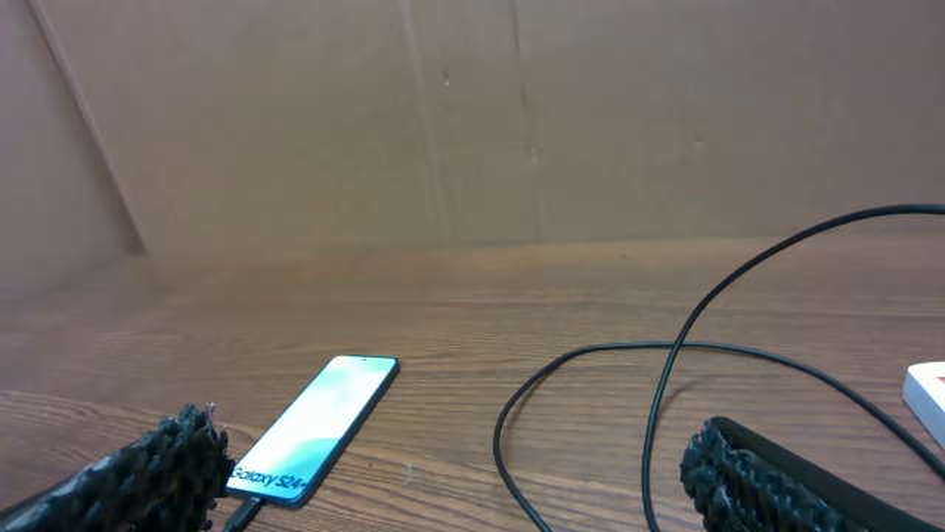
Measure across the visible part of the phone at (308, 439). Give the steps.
Actual span: about 15.4 cm
Edges: (259, 497), (379, 357)
Span in the image = sqrt((379 - 259)^2 + (497 - 357)^2) = 184 px
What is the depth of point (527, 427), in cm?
35.2
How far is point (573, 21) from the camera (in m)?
0.53
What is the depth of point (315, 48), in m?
0.66
